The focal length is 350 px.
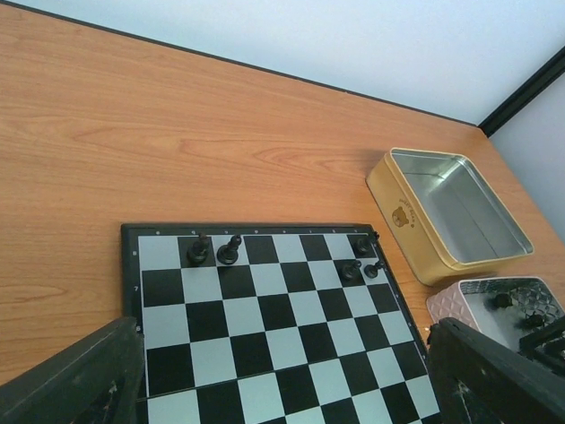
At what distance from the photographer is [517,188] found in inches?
27.53

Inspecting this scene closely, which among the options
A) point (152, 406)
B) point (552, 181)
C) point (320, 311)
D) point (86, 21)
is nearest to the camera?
point (152, 406)

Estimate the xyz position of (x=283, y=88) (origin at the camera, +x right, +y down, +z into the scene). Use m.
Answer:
(0.002, -0.199, 0.565)

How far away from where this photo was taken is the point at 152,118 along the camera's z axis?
0.409 metres

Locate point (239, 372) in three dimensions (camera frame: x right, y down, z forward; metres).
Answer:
(-0.033, 0.123, 0.268)

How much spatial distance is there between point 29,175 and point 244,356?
0.809ft

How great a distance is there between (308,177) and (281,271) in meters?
0.162

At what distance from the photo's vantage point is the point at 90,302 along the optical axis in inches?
10.55

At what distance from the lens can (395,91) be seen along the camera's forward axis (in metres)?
0.719

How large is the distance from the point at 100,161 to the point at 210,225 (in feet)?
0.422

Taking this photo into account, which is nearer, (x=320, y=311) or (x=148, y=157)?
(x=320, y=311)

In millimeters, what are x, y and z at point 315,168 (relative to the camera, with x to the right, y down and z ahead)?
(44, -58, 477)

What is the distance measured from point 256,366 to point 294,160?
10.82 inches

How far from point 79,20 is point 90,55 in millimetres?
105

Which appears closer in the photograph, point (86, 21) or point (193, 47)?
point (86, 21)

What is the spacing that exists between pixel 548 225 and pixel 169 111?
0.702m

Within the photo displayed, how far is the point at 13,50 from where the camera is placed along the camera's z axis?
0.386m

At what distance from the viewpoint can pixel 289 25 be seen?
0.557 metres

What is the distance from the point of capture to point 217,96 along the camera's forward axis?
1.586ft

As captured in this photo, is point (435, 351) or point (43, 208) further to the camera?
point (43, 208)

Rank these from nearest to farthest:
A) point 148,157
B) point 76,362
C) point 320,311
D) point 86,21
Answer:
point 76,362
point 320,311
point 148,157
point 86,21

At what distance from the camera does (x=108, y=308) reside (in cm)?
27.1

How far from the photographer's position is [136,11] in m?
0.494
